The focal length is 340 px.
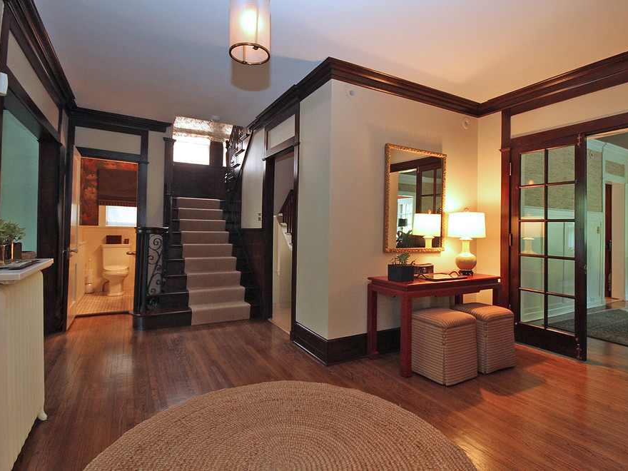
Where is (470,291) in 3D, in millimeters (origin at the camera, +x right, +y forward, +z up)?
(1496, 3197, -535)

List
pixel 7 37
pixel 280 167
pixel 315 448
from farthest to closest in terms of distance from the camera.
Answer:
pixel 280 167, pixel 7 37, pixel 315 448

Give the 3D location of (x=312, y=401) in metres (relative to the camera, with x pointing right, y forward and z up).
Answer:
(-0.01, 2.21, -1.09)

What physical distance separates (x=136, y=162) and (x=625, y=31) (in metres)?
5.48

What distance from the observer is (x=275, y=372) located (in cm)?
279

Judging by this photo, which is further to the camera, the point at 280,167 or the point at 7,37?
the point at 280,167

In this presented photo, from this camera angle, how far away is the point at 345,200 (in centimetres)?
310

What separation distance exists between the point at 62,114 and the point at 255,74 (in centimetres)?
247

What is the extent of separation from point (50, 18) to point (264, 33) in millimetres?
1901

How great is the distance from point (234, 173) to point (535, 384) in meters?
5.17

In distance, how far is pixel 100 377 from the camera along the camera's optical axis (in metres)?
2.65

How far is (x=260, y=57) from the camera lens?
210 cm

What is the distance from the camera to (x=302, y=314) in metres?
3.50

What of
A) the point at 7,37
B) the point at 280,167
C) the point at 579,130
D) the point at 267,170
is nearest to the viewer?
the point at 7,37

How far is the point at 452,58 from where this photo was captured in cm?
296

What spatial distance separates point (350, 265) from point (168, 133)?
362 cm

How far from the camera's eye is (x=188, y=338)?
365cm

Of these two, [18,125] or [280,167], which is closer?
[18,125]

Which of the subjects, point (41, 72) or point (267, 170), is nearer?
point (41, 72)

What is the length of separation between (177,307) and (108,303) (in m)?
1.82

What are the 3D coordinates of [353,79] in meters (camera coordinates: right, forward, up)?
(0.37, 3.12, 1.45)

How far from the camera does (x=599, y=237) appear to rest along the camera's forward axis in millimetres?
5500

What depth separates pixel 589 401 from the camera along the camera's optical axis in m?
2.35
